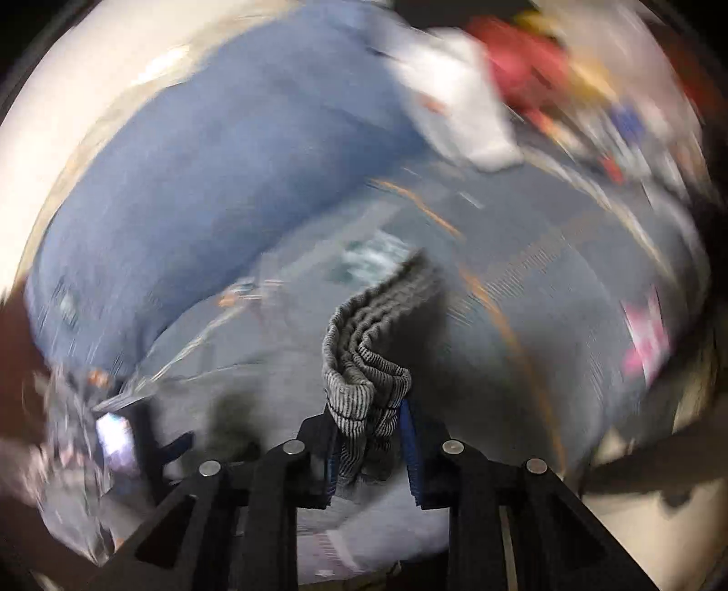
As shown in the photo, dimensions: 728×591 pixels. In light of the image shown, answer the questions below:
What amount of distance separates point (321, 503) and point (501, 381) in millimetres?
151

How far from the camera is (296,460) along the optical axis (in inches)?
2.93

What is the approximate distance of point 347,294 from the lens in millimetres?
279

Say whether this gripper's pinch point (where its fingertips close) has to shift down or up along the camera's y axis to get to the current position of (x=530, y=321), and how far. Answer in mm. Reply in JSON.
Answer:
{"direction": "up", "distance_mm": 34}

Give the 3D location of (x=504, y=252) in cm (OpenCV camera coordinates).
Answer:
(12.4, -5.9, 22.7)

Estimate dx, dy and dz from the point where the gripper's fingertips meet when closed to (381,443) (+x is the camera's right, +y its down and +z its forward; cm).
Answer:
(0.5, 1.7, -1.7)

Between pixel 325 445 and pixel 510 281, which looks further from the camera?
pixel 510 281

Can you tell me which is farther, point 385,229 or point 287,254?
point 287,254

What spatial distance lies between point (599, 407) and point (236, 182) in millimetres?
540

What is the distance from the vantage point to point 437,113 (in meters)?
0.333

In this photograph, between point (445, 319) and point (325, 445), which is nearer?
point (325, 445)

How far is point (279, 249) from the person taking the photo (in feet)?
1.386

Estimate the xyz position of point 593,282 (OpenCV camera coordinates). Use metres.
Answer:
(0.188, -0.030, 0.176)

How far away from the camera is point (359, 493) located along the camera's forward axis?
0.173 metres

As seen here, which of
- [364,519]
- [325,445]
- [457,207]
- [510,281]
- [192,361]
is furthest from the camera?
[192,361]

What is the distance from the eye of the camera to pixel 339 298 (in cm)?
28.2

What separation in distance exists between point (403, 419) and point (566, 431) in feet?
0.416

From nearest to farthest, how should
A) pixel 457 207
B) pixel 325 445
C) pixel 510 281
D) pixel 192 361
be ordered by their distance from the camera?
pixel 325 445 → pixel 510 281 → pixel 457 207 → pixel 192 361

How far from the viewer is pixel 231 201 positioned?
40.5cm

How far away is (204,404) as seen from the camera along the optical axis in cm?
26.6

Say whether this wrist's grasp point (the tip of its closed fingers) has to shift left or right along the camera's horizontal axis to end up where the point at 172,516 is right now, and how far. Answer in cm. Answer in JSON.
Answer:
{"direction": "left", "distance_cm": 5.3}

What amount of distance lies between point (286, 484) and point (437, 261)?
0.759 feet

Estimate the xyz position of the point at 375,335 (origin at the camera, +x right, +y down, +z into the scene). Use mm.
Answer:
(3, 8, 122)

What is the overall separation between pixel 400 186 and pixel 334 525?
40.4 cm

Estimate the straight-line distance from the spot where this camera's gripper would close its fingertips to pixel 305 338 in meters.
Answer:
0.154

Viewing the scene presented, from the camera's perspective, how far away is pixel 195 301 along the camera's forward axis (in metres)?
0.470
